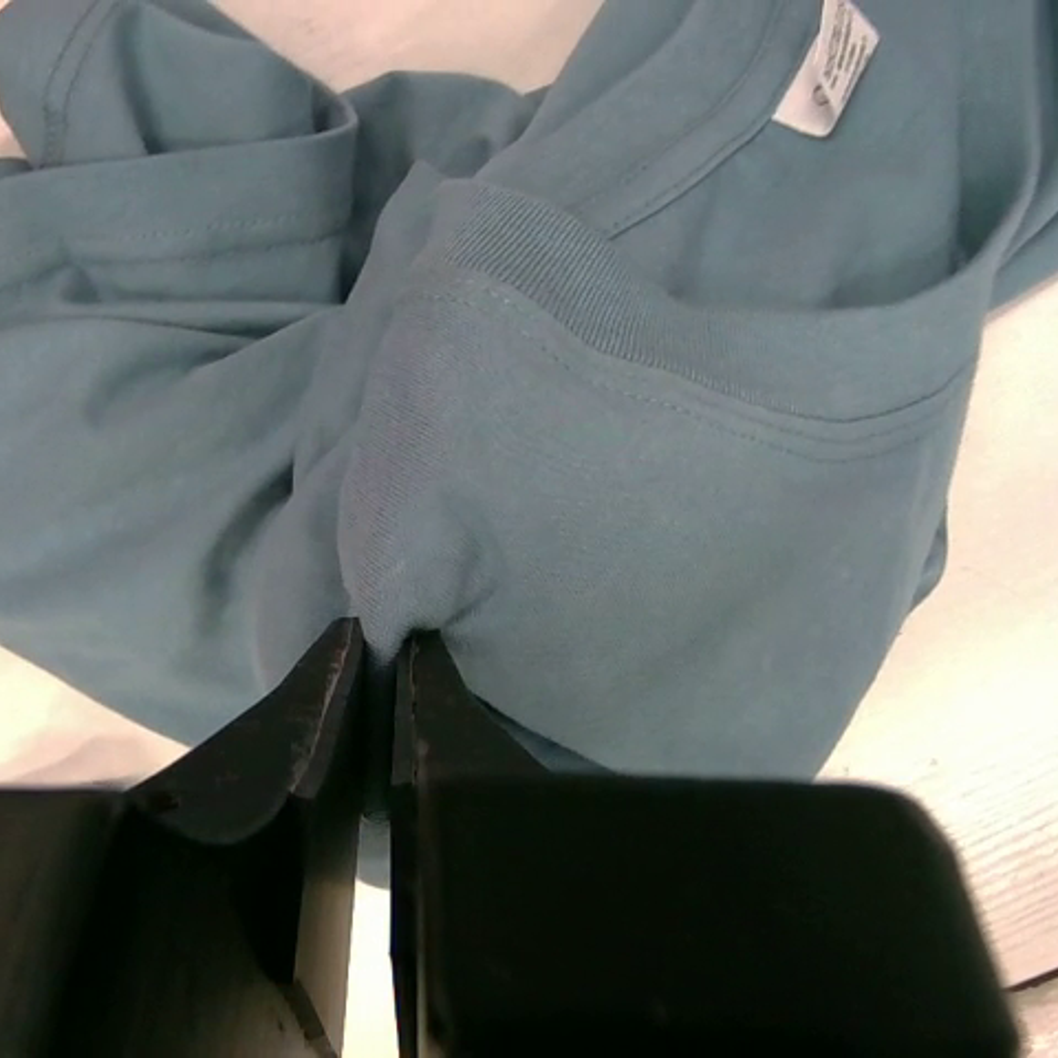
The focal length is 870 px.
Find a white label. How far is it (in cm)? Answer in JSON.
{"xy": [818, 98], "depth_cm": 17.9}
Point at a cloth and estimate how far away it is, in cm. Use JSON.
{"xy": [578, 375], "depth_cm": 14.1}
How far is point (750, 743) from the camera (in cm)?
16.9
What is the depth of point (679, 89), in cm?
17.9
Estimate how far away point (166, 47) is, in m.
0.189
